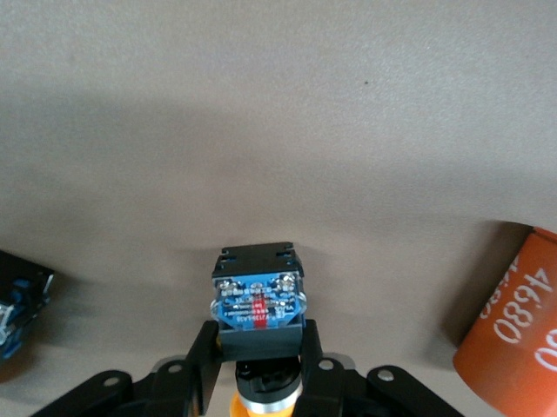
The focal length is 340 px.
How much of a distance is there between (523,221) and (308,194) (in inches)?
4.21

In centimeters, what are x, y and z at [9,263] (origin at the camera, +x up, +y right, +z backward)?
(-2.1, -11.3, -13.8)

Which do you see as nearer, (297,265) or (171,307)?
(297,265)

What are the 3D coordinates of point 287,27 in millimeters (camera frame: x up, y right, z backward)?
(70, 2, -126)

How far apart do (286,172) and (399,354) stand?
116mm

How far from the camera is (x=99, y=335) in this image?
159 millimetres

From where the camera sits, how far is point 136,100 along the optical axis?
0.423 ft

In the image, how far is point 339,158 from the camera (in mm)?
143

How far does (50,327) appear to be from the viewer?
15.5 cm

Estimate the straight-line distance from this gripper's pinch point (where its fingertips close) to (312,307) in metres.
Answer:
0.030

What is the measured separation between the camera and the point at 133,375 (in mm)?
168

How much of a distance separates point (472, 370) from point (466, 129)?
11.2 cm

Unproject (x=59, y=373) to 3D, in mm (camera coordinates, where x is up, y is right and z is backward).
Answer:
(-79, -108, -163)

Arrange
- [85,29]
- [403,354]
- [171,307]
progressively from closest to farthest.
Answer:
[85,29] → [171,307] → [403,354]

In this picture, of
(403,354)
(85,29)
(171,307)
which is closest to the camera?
(85,29)

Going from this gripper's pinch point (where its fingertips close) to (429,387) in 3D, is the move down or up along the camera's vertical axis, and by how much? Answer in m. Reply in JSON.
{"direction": "down", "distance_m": 0.036}

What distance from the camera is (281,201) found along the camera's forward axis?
0.482 feet

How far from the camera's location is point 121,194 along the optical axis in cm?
13.9

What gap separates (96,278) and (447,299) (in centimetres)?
17.0

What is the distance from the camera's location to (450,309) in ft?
0.570

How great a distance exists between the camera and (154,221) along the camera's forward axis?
0.144m

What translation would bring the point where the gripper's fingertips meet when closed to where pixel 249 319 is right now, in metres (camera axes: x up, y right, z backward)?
(0.021, -0.002, 0.034)

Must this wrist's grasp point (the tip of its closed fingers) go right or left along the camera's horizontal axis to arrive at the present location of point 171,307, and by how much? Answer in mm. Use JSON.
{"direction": "left", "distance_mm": 41}

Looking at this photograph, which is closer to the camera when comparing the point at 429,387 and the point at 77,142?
the point at 77,142

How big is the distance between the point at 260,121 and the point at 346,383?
4.01 inches

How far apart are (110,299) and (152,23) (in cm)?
11.7
